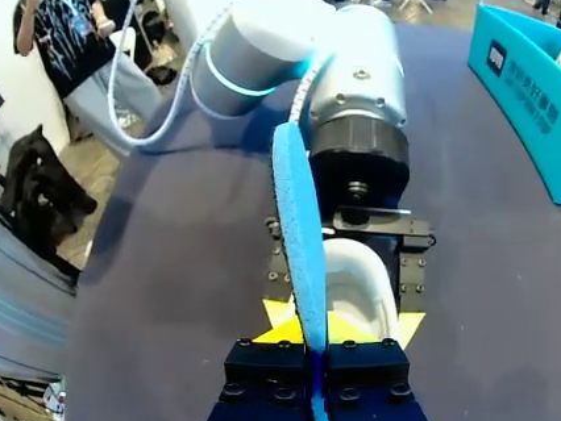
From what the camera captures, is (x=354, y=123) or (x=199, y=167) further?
(x=199, y=167)

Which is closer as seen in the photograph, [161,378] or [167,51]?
[161,378]

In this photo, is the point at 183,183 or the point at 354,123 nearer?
the point at 354,123

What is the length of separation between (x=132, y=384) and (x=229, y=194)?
255 millimetres

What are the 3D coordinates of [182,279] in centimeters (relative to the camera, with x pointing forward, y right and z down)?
(28.3, -10.8, 7.4)

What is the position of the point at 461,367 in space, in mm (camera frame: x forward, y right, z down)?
(174, 152, 139)

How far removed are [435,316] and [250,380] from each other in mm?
202

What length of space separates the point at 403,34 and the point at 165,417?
81.1 centimetres

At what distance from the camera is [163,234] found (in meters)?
0.322

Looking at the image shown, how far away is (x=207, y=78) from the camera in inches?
11.17

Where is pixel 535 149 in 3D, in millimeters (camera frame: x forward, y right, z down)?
(254, 346, -88)

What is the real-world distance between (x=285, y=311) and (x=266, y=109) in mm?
324

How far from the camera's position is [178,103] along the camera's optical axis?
1.104ft

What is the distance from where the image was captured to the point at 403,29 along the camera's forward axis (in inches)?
21.12

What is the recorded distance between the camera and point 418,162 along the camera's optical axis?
30.3 cm

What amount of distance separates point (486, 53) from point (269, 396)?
0.557 m

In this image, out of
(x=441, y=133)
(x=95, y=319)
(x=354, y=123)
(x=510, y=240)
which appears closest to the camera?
(x=354, y=123)

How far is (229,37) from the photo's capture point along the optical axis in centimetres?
23.2

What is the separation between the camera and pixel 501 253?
217 millimetres

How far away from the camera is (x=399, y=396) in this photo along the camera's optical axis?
59mm

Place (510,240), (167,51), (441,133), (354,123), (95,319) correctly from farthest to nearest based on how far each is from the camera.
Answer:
(167,51) → (441,133) → (95,319) → (510,240) → (354,123)

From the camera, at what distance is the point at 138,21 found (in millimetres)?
2284

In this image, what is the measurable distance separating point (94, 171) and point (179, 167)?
78.04 inches
